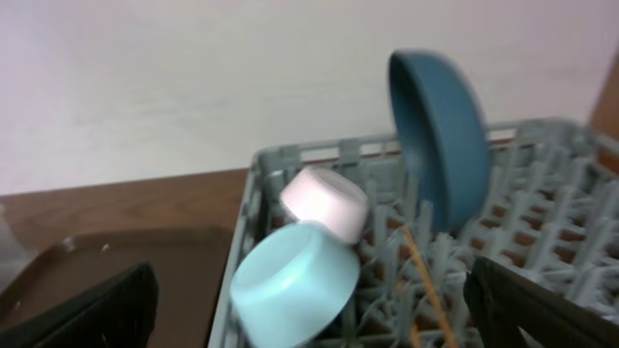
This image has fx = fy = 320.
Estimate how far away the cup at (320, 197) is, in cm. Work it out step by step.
Physical size ≈ 10.2 cm
Edge pixels: (290, 182), (364, 219)
Apparent size = √((364 − 290)² + (219 − 182)²) = 83 px
Distance = focal length × physical size ÷ apparent size = 320 × 10.2 ÷ 83 = 39.3 cm
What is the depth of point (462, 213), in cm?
28.0
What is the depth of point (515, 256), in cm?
38.1
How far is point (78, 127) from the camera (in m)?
0.59
